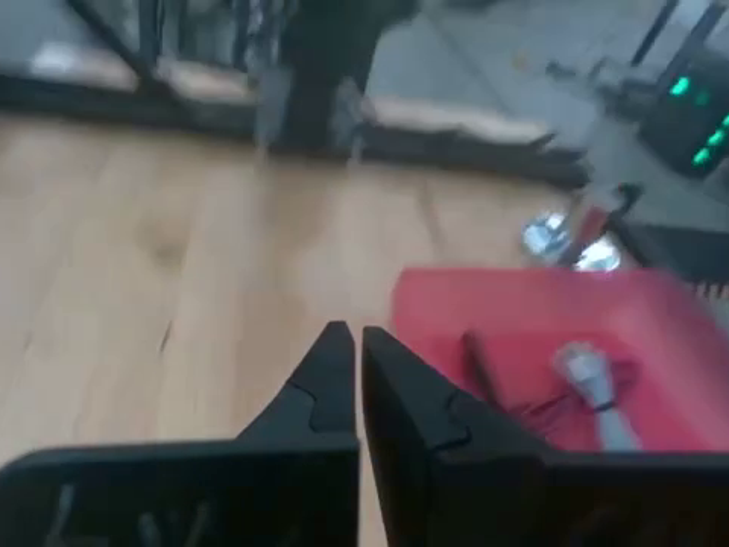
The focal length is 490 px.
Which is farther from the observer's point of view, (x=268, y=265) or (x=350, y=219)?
(x=350, y=219)

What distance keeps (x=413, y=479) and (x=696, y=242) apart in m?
2.978

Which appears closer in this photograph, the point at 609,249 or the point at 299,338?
the point at 299,338

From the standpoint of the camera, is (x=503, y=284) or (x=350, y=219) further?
(x=350, y=219)

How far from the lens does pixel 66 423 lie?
0.931 ft

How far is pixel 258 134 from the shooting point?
0.556m

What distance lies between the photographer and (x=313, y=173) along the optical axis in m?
0.557

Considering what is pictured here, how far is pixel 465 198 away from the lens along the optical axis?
596 millimetres

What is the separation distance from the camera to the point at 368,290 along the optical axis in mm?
436

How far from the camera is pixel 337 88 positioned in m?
0.536

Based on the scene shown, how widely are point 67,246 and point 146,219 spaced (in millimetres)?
72

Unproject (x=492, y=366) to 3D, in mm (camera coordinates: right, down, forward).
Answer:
(102, 75, 406)

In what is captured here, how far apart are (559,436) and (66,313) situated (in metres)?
0.370

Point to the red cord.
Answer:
[542,412]

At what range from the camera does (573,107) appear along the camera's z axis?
11.677 ft

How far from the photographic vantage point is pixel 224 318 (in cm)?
37.3

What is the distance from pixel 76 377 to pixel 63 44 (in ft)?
1.776

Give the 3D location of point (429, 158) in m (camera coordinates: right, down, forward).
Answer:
(0.079, -0.142, 0.618)
